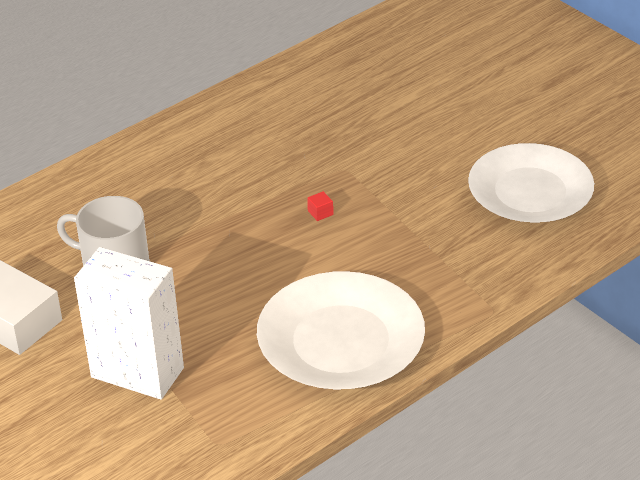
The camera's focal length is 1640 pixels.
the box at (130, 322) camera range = 196 cm.
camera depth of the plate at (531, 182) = 233 cm.
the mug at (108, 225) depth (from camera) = 224 cm.
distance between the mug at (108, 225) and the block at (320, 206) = 29 cm.
